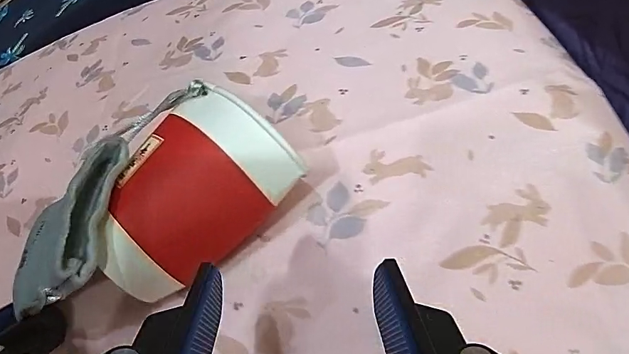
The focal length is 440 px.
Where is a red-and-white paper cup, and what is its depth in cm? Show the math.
Pixel: (213, 171)
Edges: (134, 153), (240, 244)
Apparent size = √((240 - 134)² + (244 - 153)²) = 140 px
Real size ≈ 5.7 cm
Distance from the camera = focal length · real size / apparent size = 440 · 5.7 / 140 = 17.9 cm
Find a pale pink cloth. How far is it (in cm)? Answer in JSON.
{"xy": [457, 148], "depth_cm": 18.9}
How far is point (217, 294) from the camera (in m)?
0.12
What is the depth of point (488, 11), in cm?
24.0
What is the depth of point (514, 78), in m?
0.20
